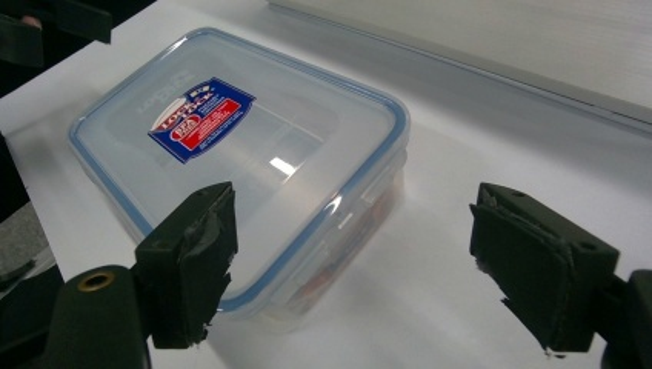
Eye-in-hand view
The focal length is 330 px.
Is the surface at [555, 23] further back in the scene than the box @ [246, 154]?
Yes
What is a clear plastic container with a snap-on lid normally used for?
storing food
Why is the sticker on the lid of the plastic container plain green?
The sticker isn't plain green; it's mostly blue and red with some white.
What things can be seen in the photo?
lidded plastic container, white table, black gripper fingers
